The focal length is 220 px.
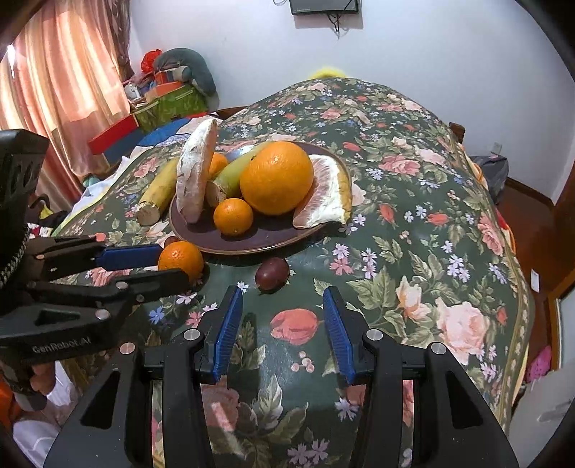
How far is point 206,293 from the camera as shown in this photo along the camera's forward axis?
0.520ft

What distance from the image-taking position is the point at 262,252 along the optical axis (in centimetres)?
17.8

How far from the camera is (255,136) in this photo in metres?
0.40

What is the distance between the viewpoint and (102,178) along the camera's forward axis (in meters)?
0.89

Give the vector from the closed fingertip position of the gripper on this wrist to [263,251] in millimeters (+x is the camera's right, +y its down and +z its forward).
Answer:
(-13, -27, 34)

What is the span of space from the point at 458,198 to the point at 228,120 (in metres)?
0.62

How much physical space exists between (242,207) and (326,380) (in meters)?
0.14

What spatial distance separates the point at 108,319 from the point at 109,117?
1883mm

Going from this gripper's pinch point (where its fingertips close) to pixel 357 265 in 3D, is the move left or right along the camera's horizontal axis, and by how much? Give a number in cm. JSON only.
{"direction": "right", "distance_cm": 5.6}

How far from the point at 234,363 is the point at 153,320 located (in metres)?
0.07

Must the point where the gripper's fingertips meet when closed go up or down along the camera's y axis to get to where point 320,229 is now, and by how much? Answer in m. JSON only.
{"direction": "up", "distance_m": 0.045}

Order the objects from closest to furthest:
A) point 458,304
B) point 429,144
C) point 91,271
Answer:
point 458,304 → point 91,271 → point 429,144

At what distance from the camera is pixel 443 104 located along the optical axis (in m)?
0.92

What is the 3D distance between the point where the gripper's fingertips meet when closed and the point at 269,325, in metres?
0.02

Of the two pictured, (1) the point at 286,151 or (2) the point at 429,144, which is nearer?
(1) the point at 286,151

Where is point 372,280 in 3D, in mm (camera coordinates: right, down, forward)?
(67, 30, 151)

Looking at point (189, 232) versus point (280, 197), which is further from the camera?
point (189, 232)

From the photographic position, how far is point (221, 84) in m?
1.37

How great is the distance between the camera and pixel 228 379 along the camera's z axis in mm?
108

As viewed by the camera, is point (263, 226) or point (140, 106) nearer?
point (263, 226)

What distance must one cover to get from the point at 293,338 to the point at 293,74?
1561mm

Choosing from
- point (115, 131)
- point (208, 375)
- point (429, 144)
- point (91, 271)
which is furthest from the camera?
point (115, 131)

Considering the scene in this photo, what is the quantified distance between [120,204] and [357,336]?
0.33m

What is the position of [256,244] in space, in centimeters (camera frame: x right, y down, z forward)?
(-1.9, 0.4, 17.6)

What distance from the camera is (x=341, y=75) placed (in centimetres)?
107.7

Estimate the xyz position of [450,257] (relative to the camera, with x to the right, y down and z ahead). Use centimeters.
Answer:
(15.8, 1.8, 16.3)

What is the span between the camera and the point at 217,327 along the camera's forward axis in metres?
0.08
